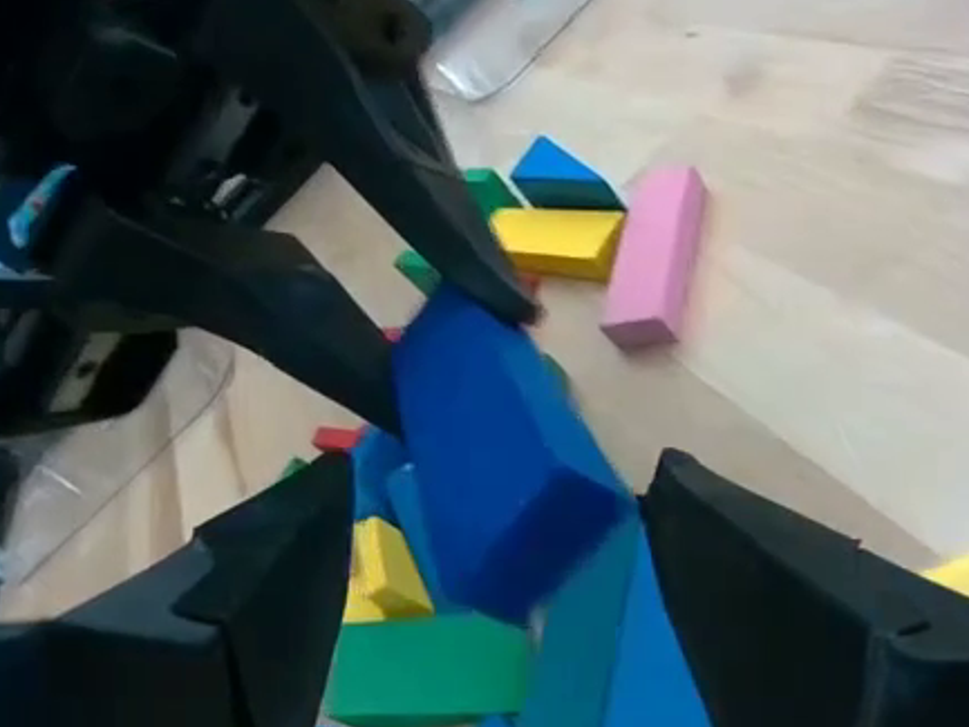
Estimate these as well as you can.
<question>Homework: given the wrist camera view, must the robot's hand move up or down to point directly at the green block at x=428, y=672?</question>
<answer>down</answer>
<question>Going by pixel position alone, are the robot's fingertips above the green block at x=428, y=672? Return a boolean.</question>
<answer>True</answer>
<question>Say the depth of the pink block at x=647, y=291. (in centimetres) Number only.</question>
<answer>26</answer>
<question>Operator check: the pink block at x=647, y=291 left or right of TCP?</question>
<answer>right</answer>
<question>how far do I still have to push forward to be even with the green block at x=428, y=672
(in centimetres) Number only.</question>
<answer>8</answer>
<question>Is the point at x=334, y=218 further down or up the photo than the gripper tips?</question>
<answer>Up</answer>
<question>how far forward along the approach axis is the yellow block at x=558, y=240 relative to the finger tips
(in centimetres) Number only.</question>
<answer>20</answer>
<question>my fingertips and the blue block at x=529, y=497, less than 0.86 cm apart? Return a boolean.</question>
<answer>False</answer>
